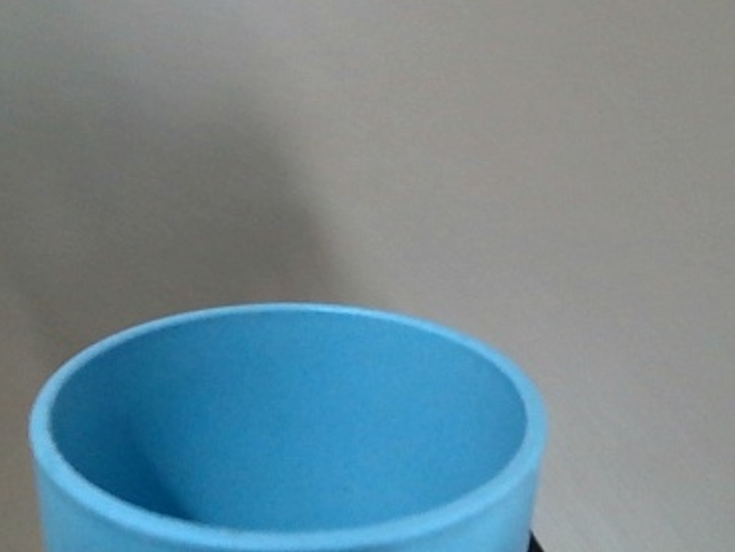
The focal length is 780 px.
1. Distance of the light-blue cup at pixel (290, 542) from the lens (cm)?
approx. 9.8 cm
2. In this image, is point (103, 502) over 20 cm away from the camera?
nope
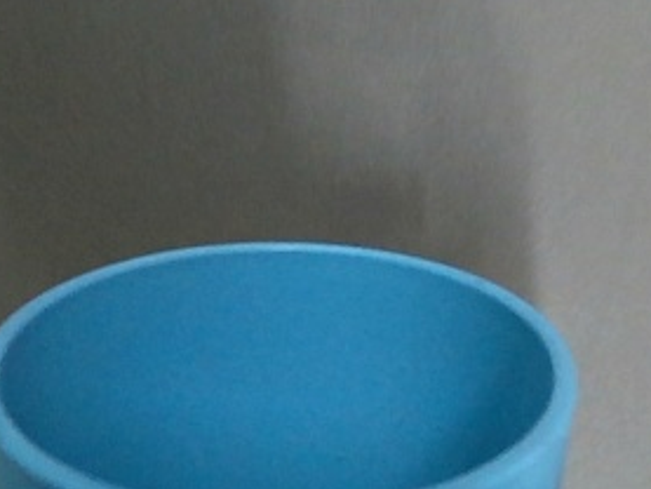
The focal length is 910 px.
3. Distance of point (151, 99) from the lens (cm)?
approx. 17.0 cm
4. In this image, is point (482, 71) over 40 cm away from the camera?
nope
